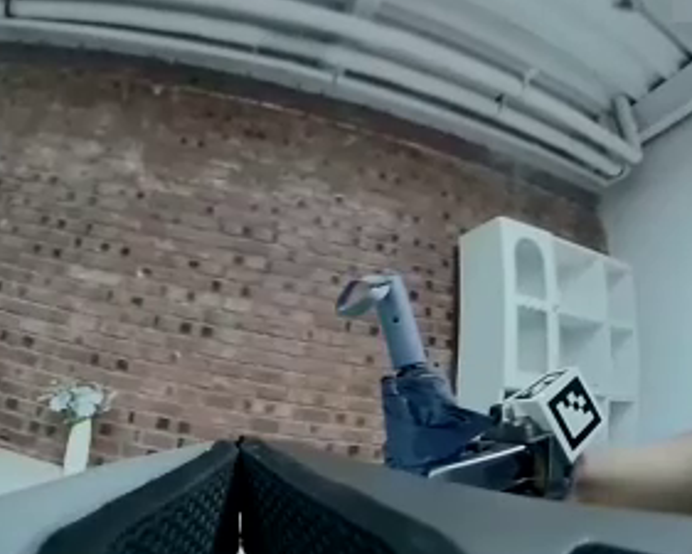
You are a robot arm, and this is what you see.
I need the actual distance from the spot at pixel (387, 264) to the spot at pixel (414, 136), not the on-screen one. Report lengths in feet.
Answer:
2.4 ft
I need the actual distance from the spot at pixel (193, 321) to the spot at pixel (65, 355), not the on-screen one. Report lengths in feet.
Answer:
1.6 ft
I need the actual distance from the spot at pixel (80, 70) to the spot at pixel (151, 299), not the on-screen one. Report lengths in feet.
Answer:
3.8 ft
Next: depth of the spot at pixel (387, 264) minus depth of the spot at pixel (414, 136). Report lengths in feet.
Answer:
-0.8 ft
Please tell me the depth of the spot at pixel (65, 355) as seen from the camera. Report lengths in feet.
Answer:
3.4 ft
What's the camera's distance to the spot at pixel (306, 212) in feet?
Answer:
5.0 ft
